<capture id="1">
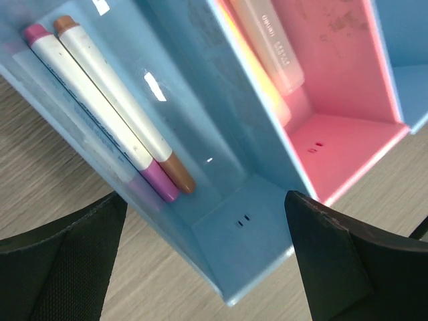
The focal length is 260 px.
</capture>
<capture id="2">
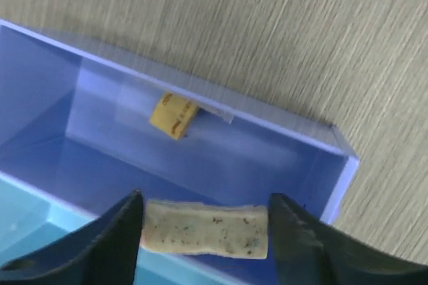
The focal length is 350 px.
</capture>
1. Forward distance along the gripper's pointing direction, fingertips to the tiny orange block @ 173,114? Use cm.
~6.7 cm.
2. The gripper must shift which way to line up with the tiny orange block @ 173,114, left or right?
Left.
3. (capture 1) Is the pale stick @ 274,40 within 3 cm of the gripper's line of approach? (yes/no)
No.
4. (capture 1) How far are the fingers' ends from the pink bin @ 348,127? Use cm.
~11.0 cm.
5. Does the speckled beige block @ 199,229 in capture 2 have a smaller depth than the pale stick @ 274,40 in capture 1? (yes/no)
Yes.
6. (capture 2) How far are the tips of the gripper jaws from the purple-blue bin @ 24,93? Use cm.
~11.4 cm.
